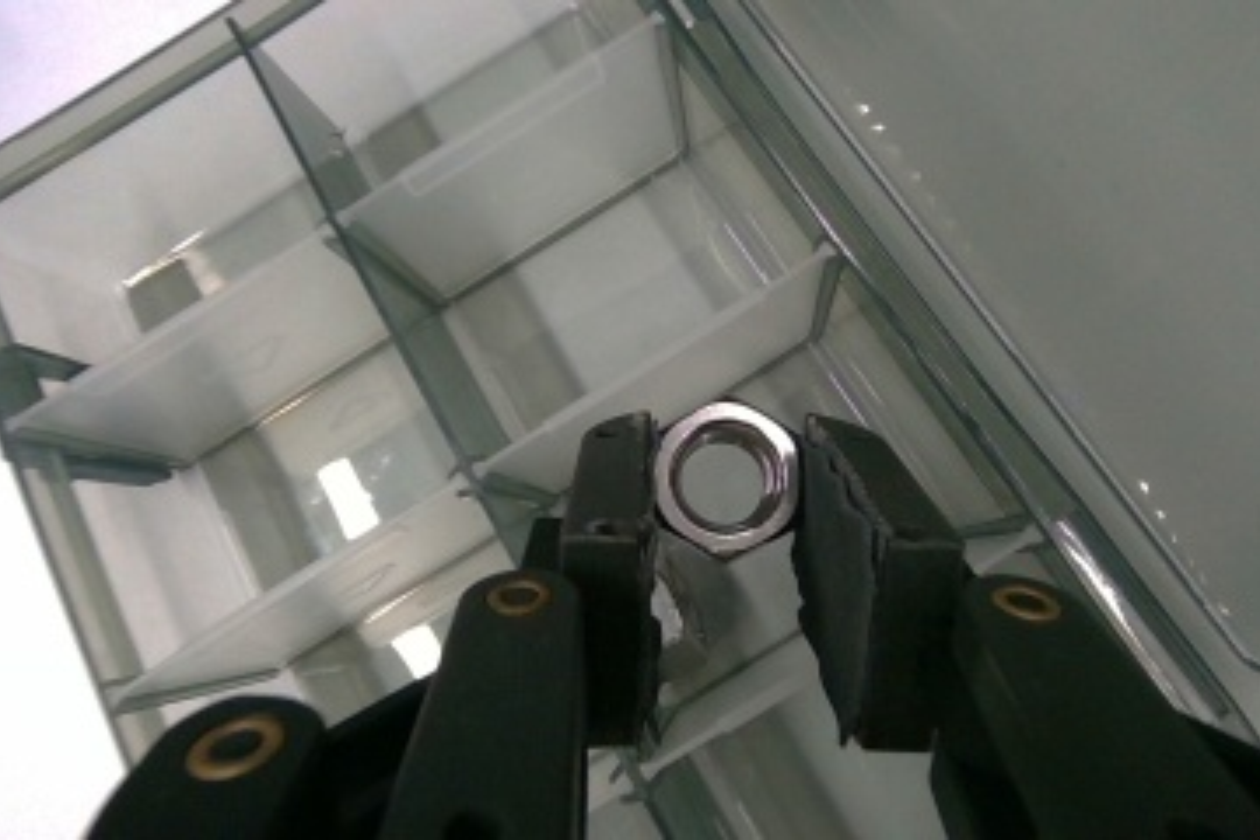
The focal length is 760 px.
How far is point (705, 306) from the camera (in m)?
0.155
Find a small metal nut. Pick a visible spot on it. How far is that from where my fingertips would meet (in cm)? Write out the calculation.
Where the fingertips would meet: pixel (710, 464), depth ~ 11.2 cm
Small metal nut: pixel (729, 425), depth ~ 9.5 cm
Ahead = object depth - fingertip depth = 9.5 - 11.2 = -1.7 cm
Right of the fingertips ~ 0.1 cm
Down from the fingertips ~ -0.6 cm
Total distance = sqrt(ahead**2 + right**2 + down**2) = sqrt((-1.7)**2 + 0.1**2 + (-0.6)**2) = 1.8 cm
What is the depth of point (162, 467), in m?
0.155
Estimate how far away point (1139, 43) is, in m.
0.155
